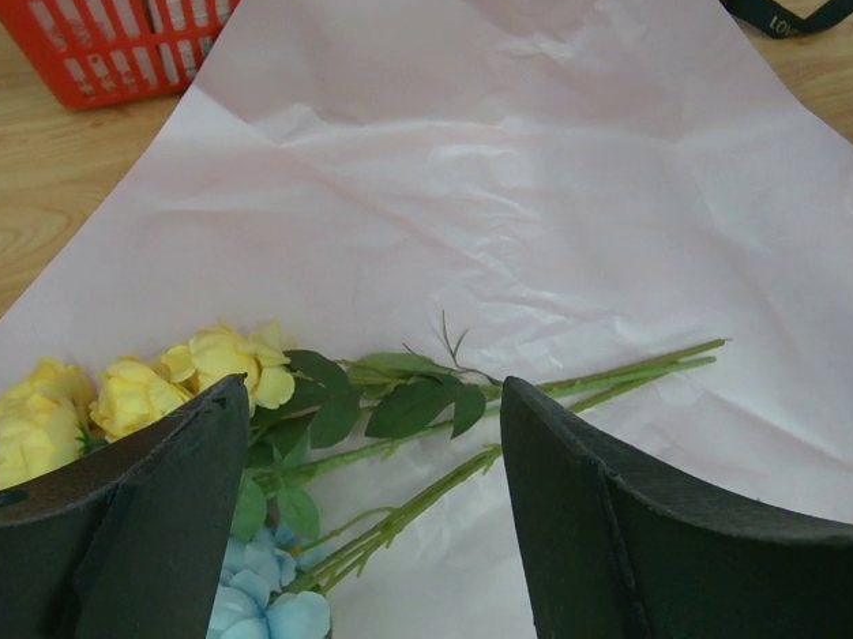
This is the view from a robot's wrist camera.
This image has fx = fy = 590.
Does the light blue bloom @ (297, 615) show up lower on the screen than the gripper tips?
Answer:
Yes.
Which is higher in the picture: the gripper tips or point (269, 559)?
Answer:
The gripper tips.
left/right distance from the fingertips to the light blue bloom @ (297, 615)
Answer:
0.035 metres to the left.
